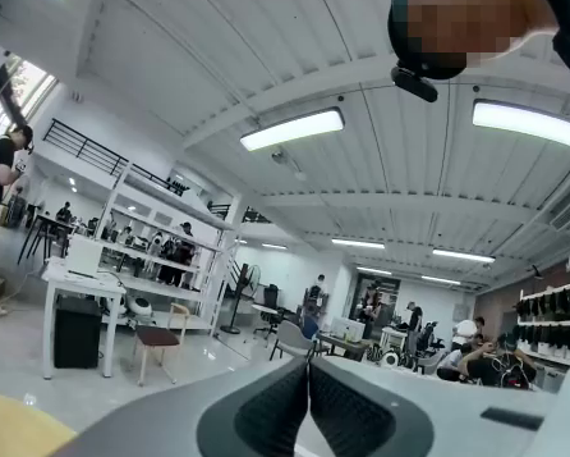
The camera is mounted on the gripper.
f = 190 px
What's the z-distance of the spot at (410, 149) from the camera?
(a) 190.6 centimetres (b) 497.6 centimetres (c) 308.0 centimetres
(a)

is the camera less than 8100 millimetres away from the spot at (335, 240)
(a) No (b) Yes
(b)

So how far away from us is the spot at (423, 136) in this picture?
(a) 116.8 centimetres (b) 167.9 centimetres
(b)

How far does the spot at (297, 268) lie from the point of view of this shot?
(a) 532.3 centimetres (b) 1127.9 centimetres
(a)

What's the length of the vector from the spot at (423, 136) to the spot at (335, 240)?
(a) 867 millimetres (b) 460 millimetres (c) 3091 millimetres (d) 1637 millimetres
(c)

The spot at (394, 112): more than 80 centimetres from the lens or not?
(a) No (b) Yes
(b)

